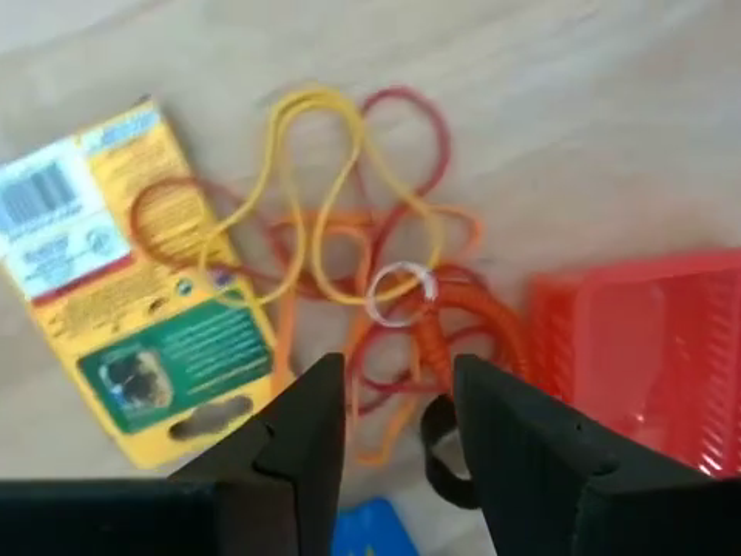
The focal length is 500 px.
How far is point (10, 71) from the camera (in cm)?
15.8
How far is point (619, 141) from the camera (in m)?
0.184
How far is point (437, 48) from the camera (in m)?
0.169
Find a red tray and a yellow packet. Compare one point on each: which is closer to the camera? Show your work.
Red tray: pixel (723, 363), depth ≈ 20.8 cm
Yellow packet: pixel (111, 301), depth ≈ 16.6 cm
Depths: 16.6 < 20.8
Closer: yellow packet
